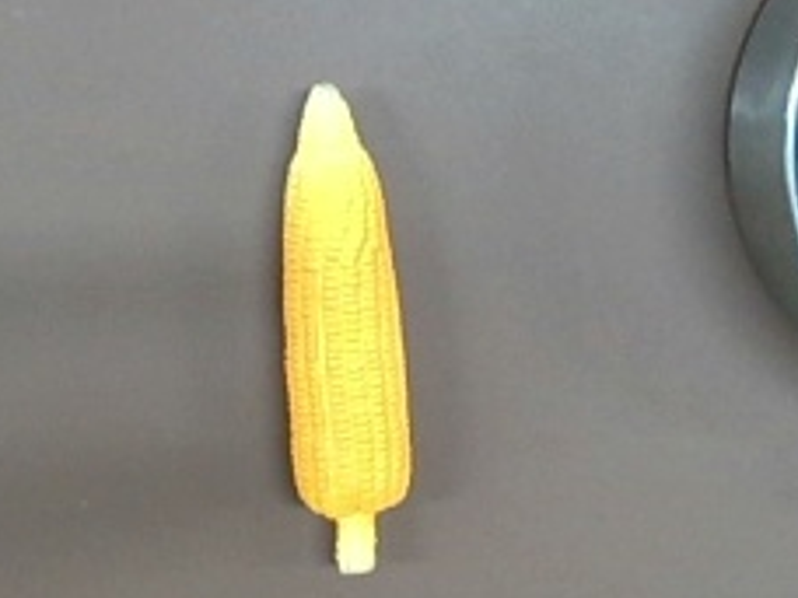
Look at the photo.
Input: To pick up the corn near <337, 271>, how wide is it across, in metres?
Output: 0.047
